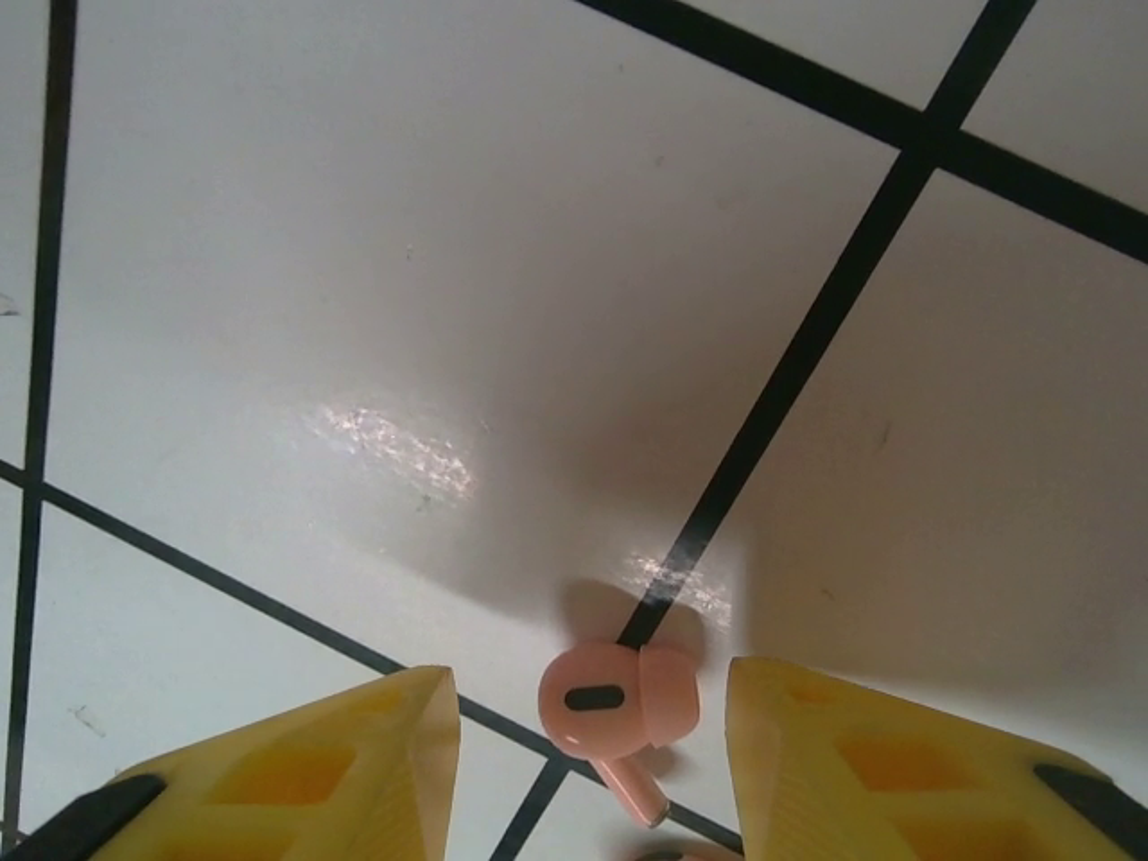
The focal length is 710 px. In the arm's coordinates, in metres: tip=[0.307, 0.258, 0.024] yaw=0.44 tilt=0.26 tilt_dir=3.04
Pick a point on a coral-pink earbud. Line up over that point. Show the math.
Coral-pink earbud: pixel (619, 705)
Spot straight below the gripper: (591, 690)
Gap right in the image ≈ 0.004 m
Gap up in the image ≈ -0.001 m
Image right, in the arm's axes = (cos(yaw), sin(yaw)) = (cos(0.44), sin(0.44)) = (0.905, 0.426)
Image up, in the arm's axes = (-sin(yaw), cos(yaw)) = (-0.426, 0.905)
Move = gap right × image right + gap up × image up = 0.004 × (0.905, 0.426) + (-0.001) × (-0.426, 0.905) = (0.004, 0.001) m
New position = tip + move = (0.307, 0.258) + (0.004, 0.001) = (0.311, 0.259) m
Length of the move = √(0.004² + 0.001²) = 0.004 m
Lined up already (within 0.02 m)? 0.004 < 0.02, so yes
